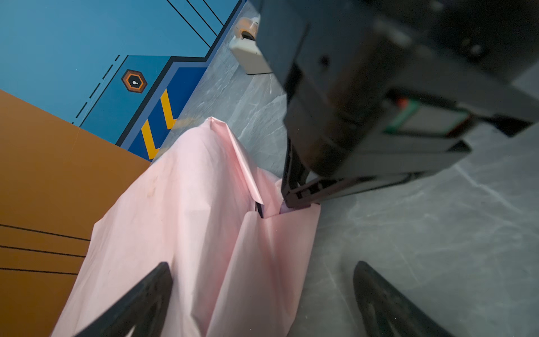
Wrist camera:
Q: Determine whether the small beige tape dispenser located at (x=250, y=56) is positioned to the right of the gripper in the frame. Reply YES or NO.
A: NO
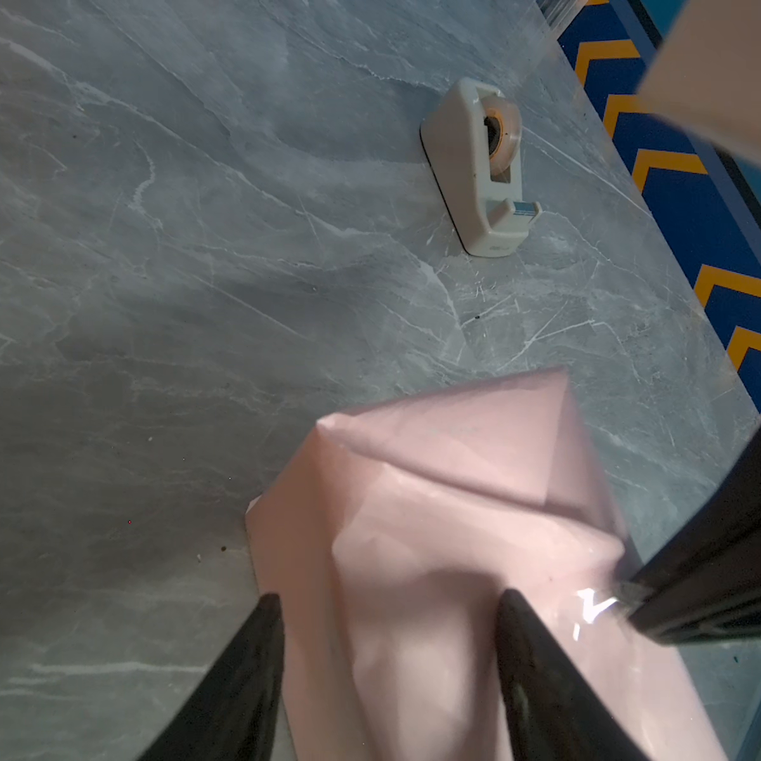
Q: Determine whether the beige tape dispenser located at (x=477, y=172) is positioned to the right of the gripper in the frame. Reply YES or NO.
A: YES
